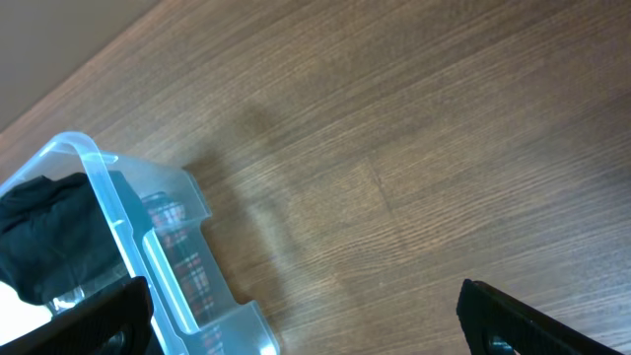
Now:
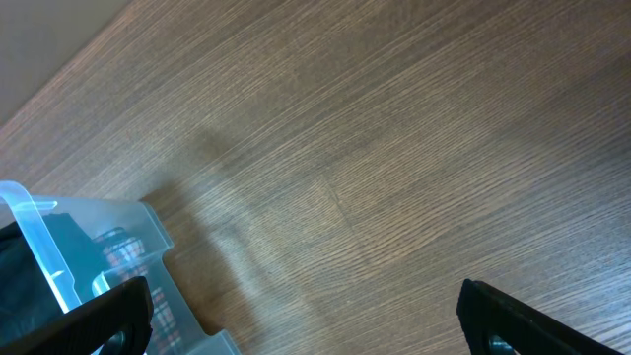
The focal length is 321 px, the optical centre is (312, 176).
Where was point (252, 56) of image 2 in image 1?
[307, 36]
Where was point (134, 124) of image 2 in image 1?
[183, 94]
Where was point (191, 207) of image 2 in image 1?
[233, 179]
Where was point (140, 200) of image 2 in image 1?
[183, 168]
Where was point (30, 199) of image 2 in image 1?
[97, 151]
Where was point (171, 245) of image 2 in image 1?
[209, 213]
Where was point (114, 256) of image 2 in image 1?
[158, 218]
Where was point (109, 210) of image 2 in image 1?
[157, 173]
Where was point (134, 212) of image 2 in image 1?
[177, 179]
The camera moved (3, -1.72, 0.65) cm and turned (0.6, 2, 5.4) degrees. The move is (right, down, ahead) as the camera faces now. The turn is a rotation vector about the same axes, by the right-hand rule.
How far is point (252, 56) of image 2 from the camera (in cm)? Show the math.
Match in image 1: (307, 36)
Lens distortion: small
With the camera's turn undone = (307, 36) rotated by (-0.6, -2, -5.4) degrees = (283, 41)
Shift in x = 283 - 252 = 31 px
Pixels from centre = 283 - 312 = -29 px
Depth = (focal length * move right - pixels from centre * move ahead) / shift = (321 * 3 - (-29) * 0.65) / 31 = (963 - (-18.85)) / 31 = 981.85 / 31 = 31.7 cm
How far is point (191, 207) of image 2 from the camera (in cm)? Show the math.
Match in image 1: (233, 179)
Lens distortion: small
With the camera's turn undone = (233, 179) rotated by (-0.6, -2, -5.4) degrees = (222, 190)
Shift in x = 222 - 191 = 31 px
Pixels from centre = 222 - 312 = -90 px
Depth = (focal length * move right - pixels from centre * move ahead) / shift = (321 * 3 - (-90) * 0.65) / 31 = (963 - (-58.5)) / 31 = 1021.5 / 31 = 33.0 cm
